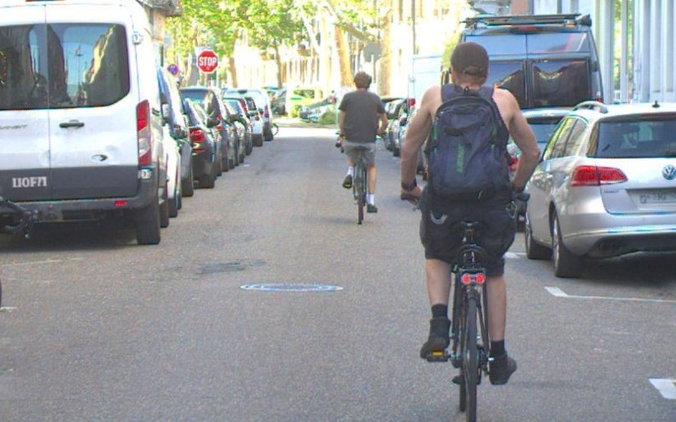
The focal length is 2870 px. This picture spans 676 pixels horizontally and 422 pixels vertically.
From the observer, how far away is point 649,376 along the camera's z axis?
1611 centimetres

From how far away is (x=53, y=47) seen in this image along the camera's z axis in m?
28.1

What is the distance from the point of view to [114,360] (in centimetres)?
1635

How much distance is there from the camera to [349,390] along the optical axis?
14729 mm

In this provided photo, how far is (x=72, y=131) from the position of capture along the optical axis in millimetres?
28099

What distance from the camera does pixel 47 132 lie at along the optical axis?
28.1 meters
